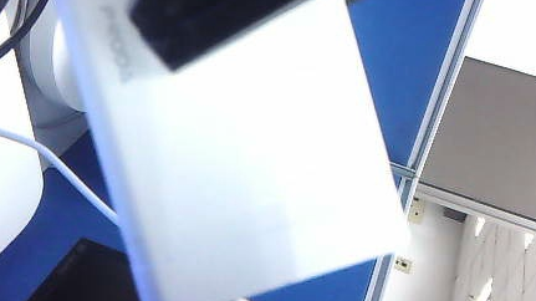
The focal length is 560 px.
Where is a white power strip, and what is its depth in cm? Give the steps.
Pixel: (244, 161)
Opposite edges: (87, 112), (354, 35)
Span in the image = √((354 − 87)² + (112 − 35)²) = 278 px
True span ≈ 4.3 cm
Depth = focal length × true span / span in the image = 560 × 4.3 / 278 = 8.7 cm
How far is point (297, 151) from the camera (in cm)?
8.8
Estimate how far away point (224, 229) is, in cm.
8.7
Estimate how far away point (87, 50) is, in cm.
8.4
